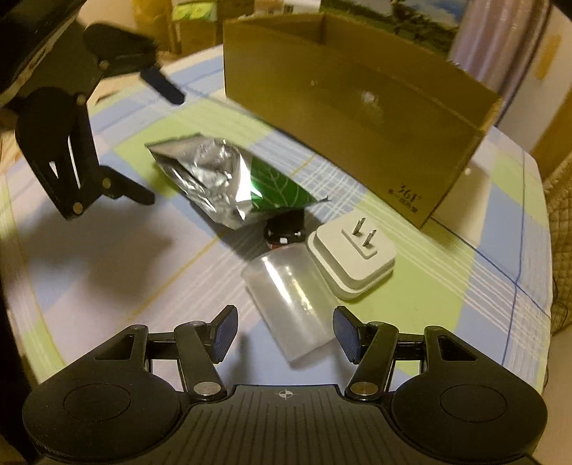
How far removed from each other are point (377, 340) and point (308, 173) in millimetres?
232

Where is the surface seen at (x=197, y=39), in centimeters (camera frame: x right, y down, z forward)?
(-42.9, -101.4, 96.0)

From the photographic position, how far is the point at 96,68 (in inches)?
4.85

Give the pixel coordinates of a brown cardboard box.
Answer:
(358, 118)

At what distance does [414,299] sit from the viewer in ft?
0.705

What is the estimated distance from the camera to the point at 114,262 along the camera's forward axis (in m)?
0.204

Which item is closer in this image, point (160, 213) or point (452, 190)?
point (160, 213)

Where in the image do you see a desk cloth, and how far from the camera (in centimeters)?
(447, 286), 22.4 centimeters

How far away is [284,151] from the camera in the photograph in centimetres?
30.2

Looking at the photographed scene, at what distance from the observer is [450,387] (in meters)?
0.051

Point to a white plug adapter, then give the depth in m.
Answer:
(352, 259), 0.197 m

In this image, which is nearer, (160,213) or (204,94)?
(160,213)

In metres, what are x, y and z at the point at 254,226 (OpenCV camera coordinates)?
(-0.028, -0.019, 0.238)

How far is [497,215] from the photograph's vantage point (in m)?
0.287

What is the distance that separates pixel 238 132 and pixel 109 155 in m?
0.175

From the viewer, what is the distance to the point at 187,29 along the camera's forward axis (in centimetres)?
92.7

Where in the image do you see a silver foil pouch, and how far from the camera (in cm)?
[215, 179], 22.0 cm

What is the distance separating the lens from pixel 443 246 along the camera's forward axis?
24.9cm

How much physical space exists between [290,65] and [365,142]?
116mm

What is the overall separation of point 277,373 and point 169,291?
10.4 centimetres
